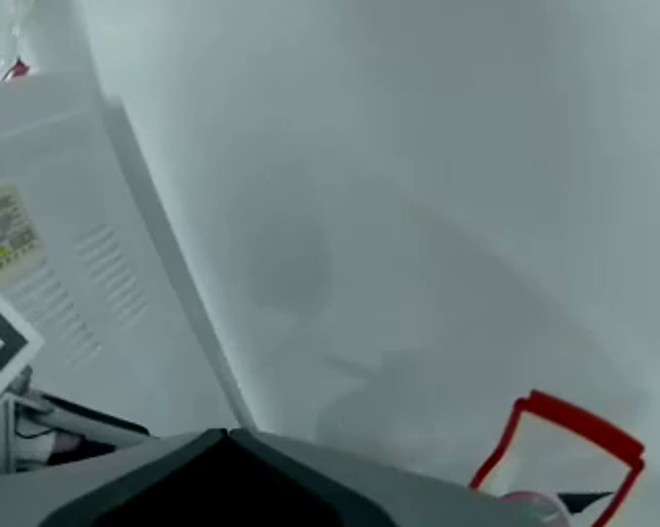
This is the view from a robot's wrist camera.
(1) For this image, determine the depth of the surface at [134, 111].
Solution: 0.279 m
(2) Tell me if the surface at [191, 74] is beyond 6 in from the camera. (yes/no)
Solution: yes
